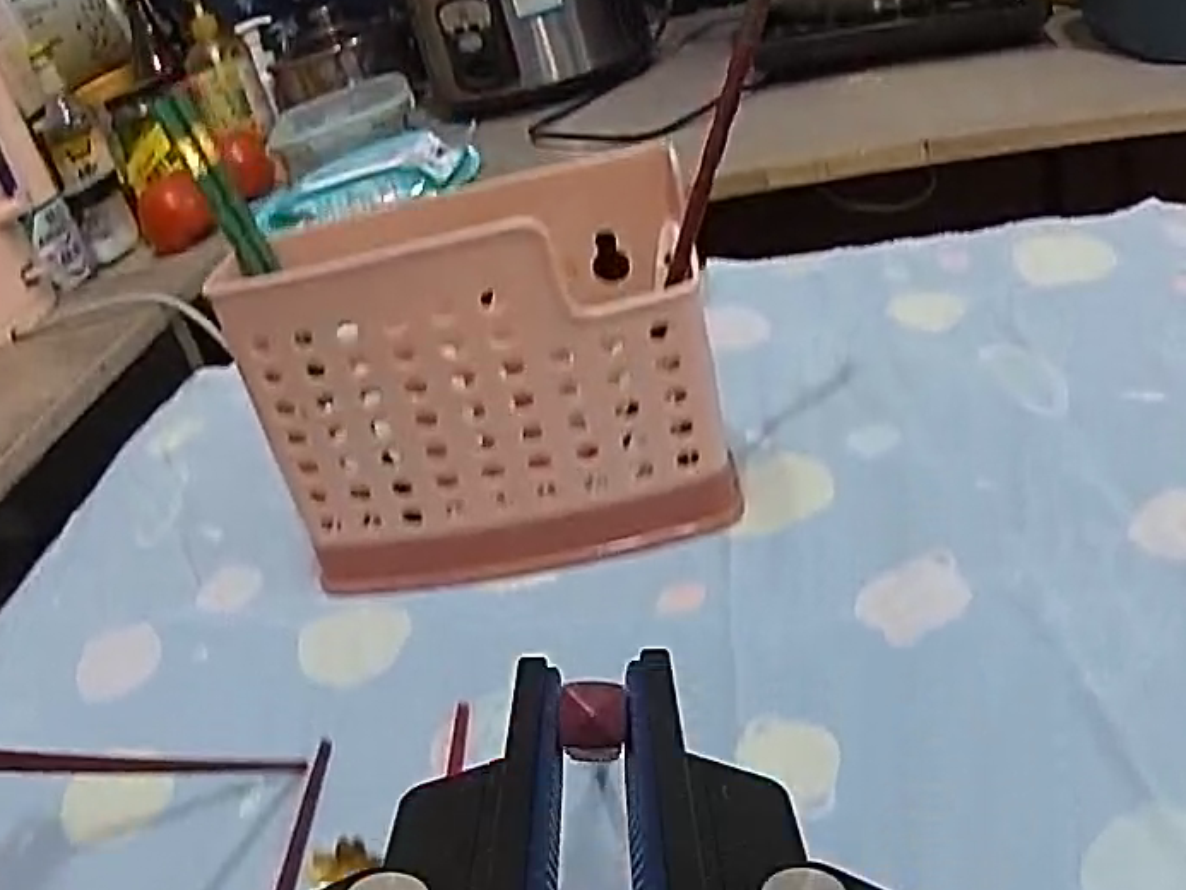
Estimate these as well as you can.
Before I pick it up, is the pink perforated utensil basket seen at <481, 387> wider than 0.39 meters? no
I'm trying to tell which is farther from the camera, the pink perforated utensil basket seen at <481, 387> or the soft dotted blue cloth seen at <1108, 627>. The pink perforated utensil basket is more distant.
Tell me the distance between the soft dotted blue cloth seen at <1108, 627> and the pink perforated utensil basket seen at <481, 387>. Roughly 9.5 inches.
